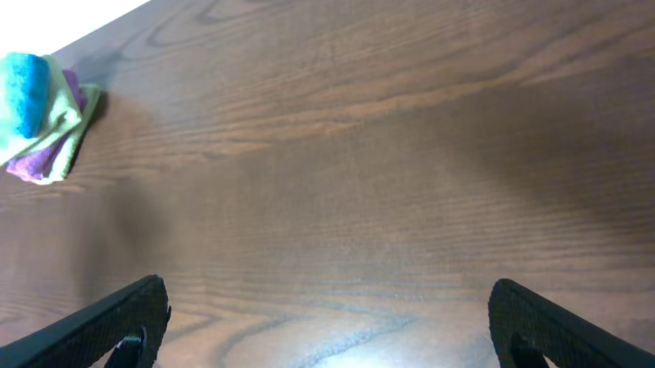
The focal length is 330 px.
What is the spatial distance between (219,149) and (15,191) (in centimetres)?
47.5

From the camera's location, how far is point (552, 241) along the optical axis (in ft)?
0.768

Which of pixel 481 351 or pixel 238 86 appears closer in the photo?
pixel 481 351

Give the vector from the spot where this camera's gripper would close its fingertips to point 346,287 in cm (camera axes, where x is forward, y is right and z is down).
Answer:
(19.4, 1.9, 5.7)

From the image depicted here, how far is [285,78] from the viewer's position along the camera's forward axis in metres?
0.390

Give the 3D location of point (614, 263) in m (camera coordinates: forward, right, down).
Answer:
(0.216, 0.191, 0.053)

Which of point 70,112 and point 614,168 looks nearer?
point 614,168

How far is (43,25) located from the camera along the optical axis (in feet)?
2.150

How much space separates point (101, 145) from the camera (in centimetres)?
51.8

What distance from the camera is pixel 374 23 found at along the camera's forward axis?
35.7 cm

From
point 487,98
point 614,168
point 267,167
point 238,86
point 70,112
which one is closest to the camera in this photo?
point 614,168

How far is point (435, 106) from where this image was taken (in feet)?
0.985

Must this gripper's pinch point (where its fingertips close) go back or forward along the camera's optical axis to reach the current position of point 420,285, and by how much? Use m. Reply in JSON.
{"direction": "forward", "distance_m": 0.169}

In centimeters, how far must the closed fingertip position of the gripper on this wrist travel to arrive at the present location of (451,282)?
19.2

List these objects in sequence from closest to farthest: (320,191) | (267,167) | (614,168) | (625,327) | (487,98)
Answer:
1. (625,327)
2. (614,168)
3. (487,98)
4. (320,191)
5. (267,167)

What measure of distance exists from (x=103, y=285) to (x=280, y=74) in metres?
0.351

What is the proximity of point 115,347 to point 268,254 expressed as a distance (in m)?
0.256

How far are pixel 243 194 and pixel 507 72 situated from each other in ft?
0.924

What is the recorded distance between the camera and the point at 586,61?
0.842 ft

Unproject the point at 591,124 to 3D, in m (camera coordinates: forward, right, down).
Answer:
(0.244, 0.198, -0.043)

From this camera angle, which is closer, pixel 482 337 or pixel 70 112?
pixel 482 337

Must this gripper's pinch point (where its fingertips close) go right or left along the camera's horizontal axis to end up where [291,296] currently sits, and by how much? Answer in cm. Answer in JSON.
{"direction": "left", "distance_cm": 3.1}

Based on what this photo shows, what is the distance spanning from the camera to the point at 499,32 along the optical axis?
29.3 centimetres

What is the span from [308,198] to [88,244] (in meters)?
0.349

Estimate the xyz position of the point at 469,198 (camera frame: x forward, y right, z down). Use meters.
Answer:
(0.266, 0.116, 0.013)

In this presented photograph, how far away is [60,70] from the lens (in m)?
0.517

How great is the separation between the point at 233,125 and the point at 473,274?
0.305 metres
